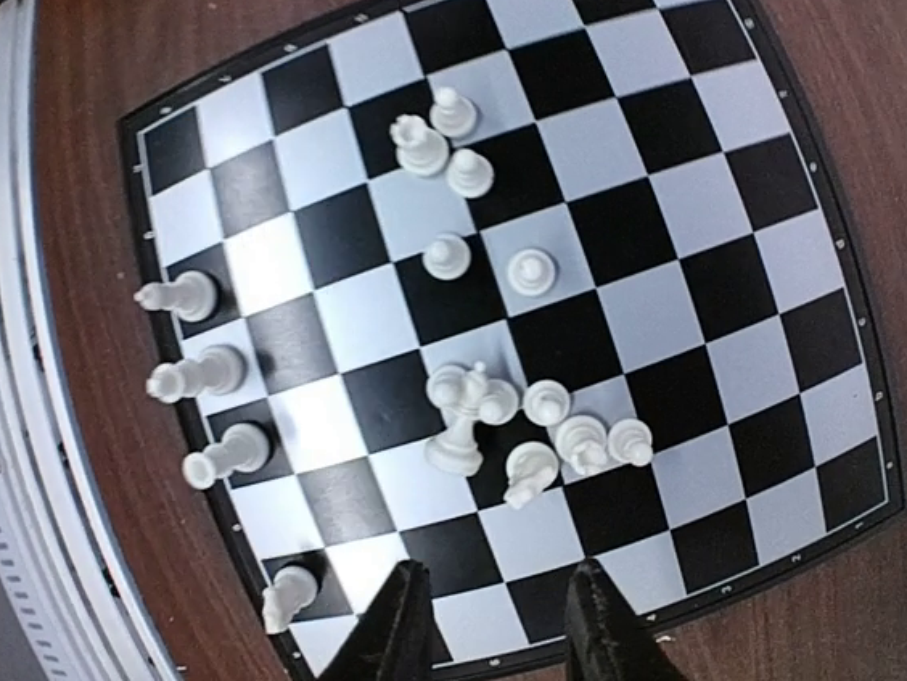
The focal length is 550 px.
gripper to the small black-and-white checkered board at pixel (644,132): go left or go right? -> right
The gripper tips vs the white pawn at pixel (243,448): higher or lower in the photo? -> lower
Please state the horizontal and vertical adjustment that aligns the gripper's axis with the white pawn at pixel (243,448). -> 9.2 cm left; 3.9 cm down
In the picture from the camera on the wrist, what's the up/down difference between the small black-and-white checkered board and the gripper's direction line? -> 6.4 cm up
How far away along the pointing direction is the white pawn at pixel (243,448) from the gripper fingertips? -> 8.0 cm
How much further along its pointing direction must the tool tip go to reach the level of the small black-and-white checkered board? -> 13.2 cm
